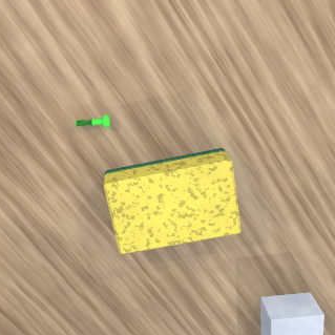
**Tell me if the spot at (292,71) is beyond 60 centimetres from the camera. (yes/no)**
no

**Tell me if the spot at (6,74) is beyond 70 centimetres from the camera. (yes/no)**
no

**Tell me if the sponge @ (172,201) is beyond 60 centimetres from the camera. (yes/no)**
no

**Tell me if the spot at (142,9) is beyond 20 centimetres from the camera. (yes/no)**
yes

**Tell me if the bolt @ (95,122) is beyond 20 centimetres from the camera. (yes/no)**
yes

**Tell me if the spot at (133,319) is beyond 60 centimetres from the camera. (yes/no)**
no

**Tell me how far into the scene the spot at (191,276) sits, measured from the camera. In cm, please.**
42.0

